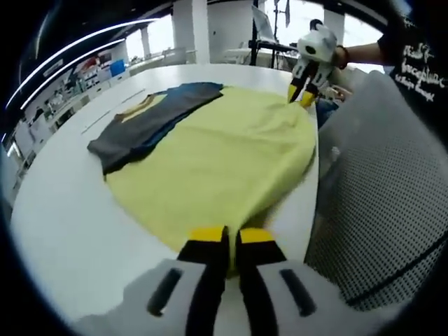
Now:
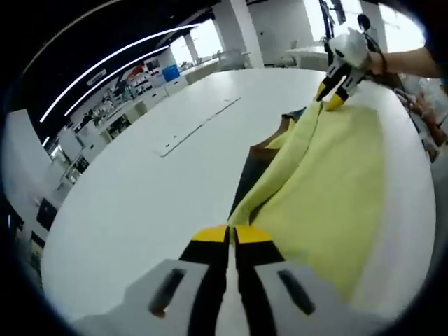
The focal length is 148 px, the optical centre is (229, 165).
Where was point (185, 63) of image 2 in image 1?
[135, 58]
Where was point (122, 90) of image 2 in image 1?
[73, 83]
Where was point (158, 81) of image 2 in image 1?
[104, 75]
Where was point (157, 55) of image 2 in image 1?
[112, 48]
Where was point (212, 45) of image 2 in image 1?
[165, 41]
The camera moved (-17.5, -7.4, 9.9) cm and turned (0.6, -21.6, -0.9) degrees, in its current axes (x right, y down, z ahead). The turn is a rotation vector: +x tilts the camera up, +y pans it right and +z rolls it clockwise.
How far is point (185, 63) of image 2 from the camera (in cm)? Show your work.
Same point in image 1: (135, 58)
Lens distortion: too large to triangulate
Depth ≈ 452.0 cm
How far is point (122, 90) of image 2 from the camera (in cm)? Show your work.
Same point in image 1: (73, 83)
Lens distortion: too large to triangulate
Depth ≈ 389.1 cm
